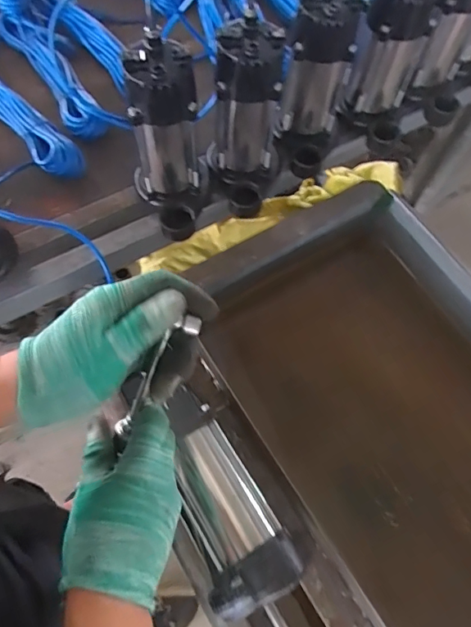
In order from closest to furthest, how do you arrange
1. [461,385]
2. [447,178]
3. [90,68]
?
[461,385] → [90,68] → [447,178]

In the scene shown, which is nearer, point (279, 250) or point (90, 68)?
point (279, 250)

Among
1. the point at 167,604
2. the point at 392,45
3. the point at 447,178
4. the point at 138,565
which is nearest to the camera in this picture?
the point at 138,565

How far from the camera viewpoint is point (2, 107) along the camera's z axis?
2.587ft

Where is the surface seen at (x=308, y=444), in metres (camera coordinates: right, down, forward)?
(0.130, 0.234, 0.817)

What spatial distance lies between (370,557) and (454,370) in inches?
13.16

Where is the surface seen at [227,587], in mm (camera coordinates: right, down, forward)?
(-8, 267, 448)

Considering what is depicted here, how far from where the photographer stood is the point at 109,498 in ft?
1.09

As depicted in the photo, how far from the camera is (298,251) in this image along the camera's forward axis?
2.512ft

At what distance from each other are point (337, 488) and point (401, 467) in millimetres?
116

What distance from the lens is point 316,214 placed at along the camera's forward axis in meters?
0.73

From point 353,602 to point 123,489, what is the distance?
0.36 metres

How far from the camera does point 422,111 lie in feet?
2.77

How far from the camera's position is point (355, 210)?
75.9 cm

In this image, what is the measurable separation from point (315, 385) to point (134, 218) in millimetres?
430

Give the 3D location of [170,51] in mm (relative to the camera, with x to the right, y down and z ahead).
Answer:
(-78, -316, 542)

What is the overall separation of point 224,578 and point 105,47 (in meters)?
0.90

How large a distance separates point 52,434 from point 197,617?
644 millimetres

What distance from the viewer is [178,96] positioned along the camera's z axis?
0.55m

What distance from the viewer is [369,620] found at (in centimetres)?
51.4

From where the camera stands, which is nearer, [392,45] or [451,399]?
[392,45]

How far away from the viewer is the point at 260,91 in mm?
586
